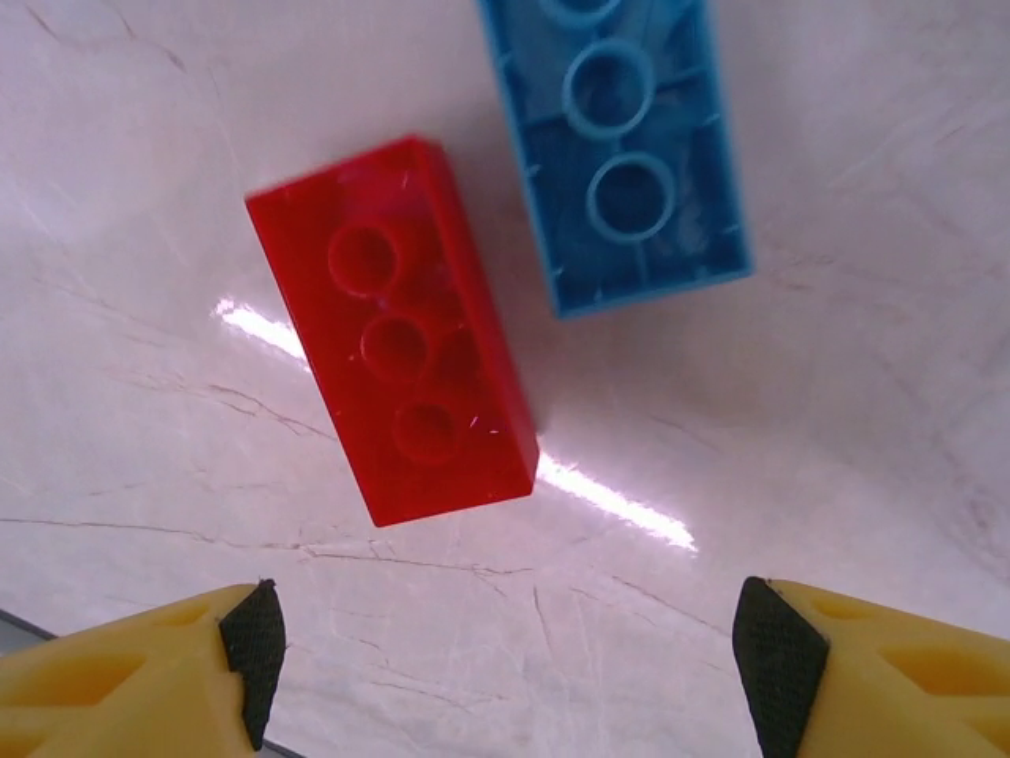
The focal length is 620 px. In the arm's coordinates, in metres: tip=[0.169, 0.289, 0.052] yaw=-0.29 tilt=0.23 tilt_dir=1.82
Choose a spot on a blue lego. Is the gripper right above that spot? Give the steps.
Blue lego: at (608, 82)
Spot straight below the gripper: (530, 489)
Error right in the picture ≈ 0.014 m
Error up in the picture ≈ 0.077 m
Picture right, in the arm's axes = (cos(yaw), sin(yaw)) = (cos(-0.29), sin(-0.29)) = (0.958, -0.286)
Picture up, in the arm's axes = (-sin(yaw), cos(yaw)) = (0.286, 0.958)
Move = error right × picture right + error up × picture up = 0.014 × (0.958, -0.286) + 0.077 × (0.286, 0.958) = (0.035, 0.070) m
New position = tip + move = (0.169, 0.289) + (0.035, 0.070) = (0.204, 0.359) m
Length of the move = √(0.035² + 0.070²) = 0.078 m
Lined up (within 0.02 m)? 0.078 ≥ 0.02, so no
